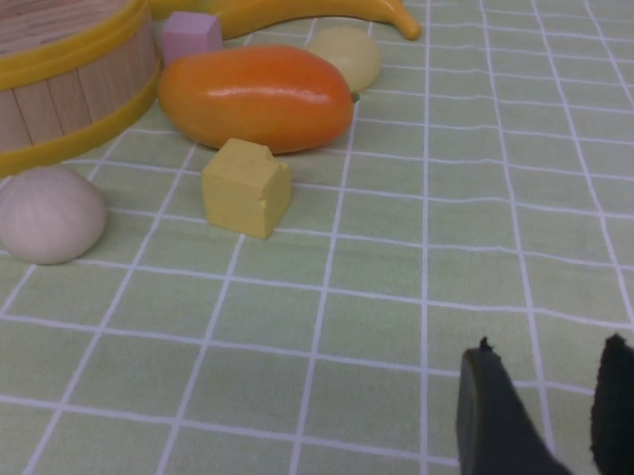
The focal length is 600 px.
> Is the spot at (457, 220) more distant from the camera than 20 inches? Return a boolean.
false
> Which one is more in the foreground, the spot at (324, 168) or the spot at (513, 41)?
the spot at (324, 168)
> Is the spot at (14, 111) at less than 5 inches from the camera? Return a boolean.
false
